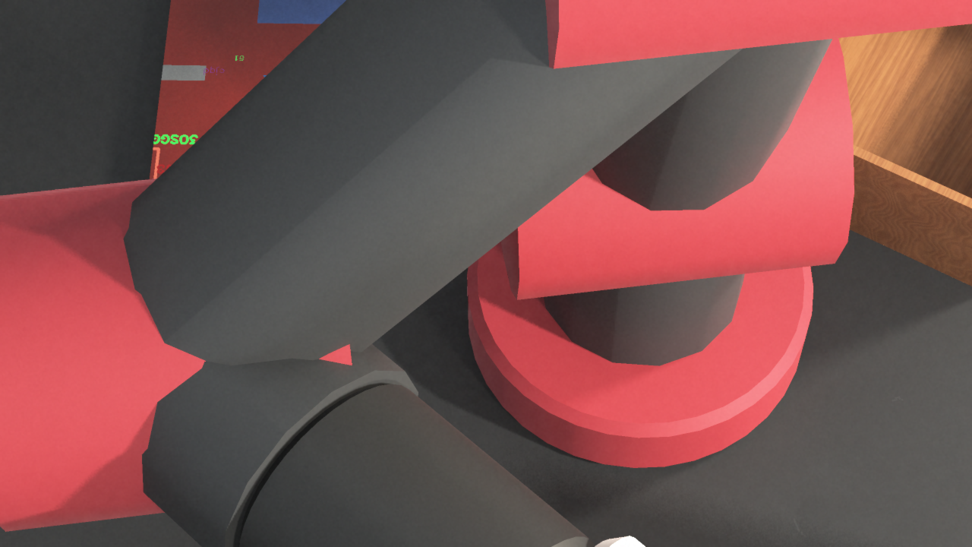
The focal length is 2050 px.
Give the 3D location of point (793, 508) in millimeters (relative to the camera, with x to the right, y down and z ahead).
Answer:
(118, 91, 790)

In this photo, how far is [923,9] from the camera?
497mm

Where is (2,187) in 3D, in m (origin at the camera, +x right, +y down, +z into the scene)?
(-0.204, -0.036, 0.864)

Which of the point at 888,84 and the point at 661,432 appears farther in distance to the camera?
the point at 888,84

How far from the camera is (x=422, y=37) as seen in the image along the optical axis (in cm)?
52.4

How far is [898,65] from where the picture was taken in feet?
2.92

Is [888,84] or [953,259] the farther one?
[888,84]

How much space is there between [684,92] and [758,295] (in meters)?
0.28

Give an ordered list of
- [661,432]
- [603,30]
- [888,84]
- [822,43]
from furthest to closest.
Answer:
[888,84]
[661,432]
[822,43]
[603,30]

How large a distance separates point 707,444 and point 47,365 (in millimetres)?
294

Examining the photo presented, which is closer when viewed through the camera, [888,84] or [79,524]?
[79,524]

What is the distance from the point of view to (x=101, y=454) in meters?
0.59

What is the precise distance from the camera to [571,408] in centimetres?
77.3

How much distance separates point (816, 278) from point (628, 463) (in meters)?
0.12

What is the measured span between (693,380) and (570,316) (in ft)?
0.17

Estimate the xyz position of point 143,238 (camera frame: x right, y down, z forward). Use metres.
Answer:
(-0.099, -0.010, 0.592)

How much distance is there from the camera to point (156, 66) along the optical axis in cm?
89.6

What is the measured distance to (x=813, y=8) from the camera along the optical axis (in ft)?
1.60

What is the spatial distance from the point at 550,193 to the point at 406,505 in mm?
95

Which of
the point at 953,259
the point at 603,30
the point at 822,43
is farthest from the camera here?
the point at 953,259

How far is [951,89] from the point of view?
34.82 inches

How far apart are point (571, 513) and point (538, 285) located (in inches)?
5.13

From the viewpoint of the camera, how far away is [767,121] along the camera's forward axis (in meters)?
0.61
